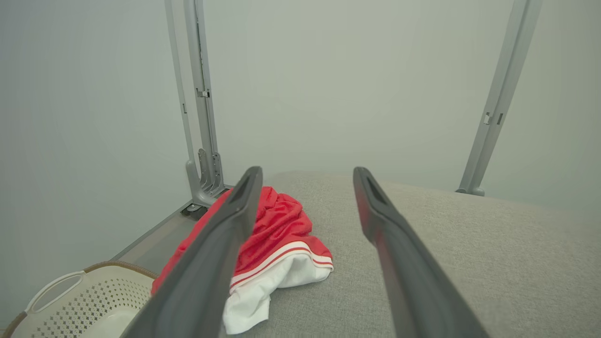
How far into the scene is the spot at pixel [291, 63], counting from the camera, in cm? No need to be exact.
78 centimetres from the camera.
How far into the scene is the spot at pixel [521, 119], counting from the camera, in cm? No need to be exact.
67 centimetres from the camera.
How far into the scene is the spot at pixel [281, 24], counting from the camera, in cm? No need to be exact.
75 centimetres from the camera.
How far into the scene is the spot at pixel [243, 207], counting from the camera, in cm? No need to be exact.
8 centimetres from the camera.
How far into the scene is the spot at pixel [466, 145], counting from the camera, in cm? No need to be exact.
73 centimetres from the camera.
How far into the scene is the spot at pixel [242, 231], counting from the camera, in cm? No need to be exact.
8 centimetres from the camera.
